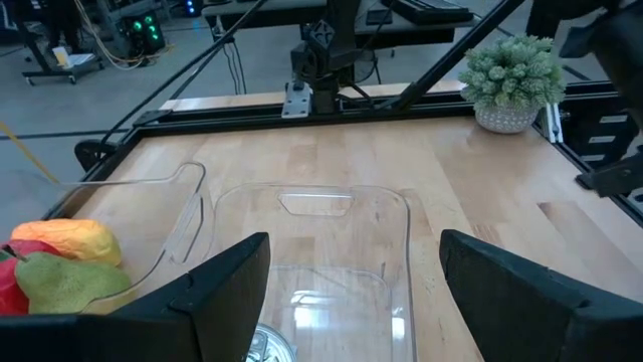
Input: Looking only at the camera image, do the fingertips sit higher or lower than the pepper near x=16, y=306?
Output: Higher
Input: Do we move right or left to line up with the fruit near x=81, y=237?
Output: left
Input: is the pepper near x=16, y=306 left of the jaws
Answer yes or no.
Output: Yes
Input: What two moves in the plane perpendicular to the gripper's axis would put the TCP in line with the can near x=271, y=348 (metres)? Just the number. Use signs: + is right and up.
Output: (-0.055, -0.165)
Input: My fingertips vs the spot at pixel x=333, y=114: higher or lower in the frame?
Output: Lower
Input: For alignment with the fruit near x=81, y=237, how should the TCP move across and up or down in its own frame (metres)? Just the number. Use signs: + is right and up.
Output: (-0.259, -0.108)
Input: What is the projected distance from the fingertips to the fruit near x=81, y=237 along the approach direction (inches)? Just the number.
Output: 7.6
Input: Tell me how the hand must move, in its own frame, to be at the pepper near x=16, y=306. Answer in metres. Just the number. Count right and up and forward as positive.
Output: (-0.265, -0.130, 0.120)
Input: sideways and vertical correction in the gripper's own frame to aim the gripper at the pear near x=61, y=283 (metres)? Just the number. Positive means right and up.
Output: (-0.234, -0.117)
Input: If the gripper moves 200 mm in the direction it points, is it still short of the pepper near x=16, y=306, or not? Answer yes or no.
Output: No
